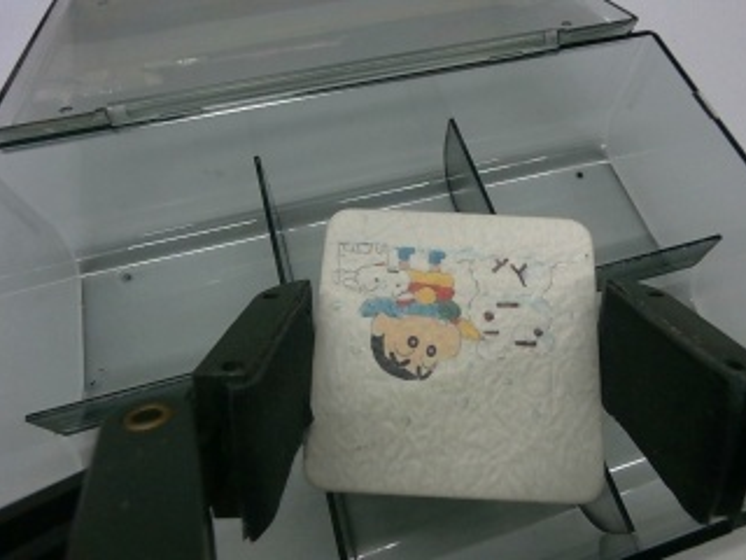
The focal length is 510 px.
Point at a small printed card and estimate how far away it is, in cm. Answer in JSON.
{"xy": [458, 376], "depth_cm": 9.0}
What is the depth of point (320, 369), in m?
0.090
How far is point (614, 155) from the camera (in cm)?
18.0
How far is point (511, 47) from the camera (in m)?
0.144
